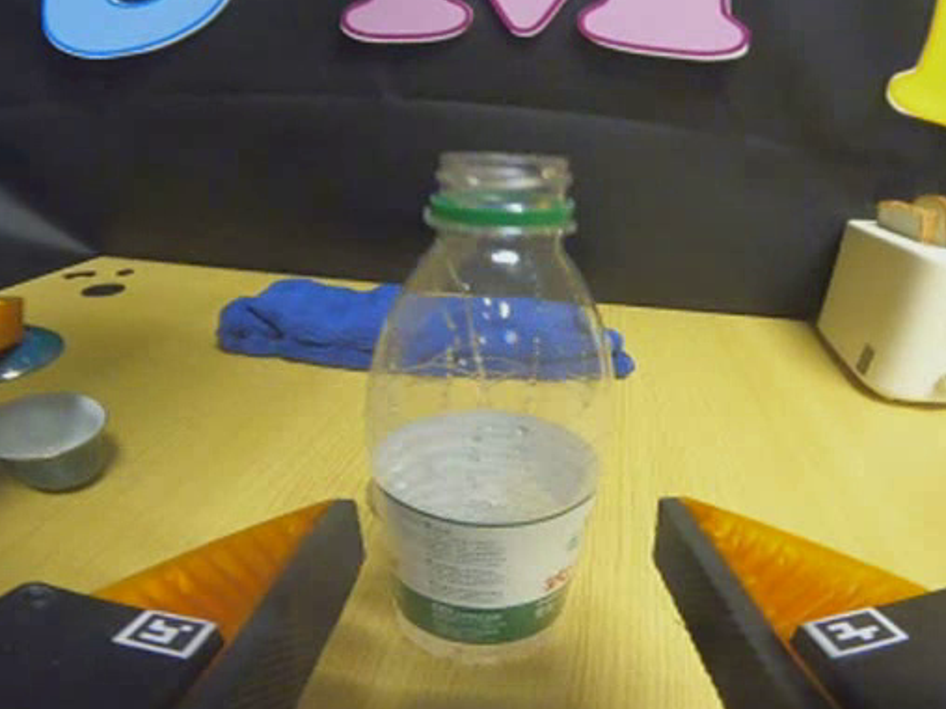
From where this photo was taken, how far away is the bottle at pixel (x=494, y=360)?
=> 15.3 cm
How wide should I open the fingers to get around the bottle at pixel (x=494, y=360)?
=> 6.7 cm
